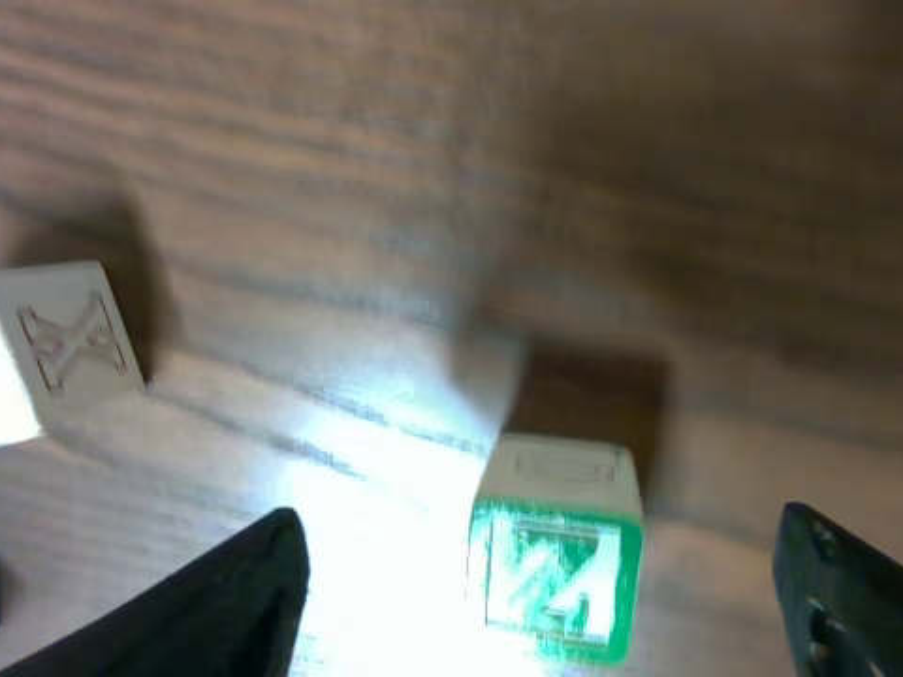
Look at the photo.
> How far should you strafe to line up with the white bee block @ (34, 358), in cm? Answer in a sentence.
The off-center distance of the white bee block @ (34, 358) from the gripper centerline is 9 cm left.
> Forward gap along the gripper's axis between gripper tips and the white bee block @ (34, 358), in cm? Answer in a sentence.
The remaining forward travel before the fingers are even with the white bee block @ (34, 358) is 3 cm.
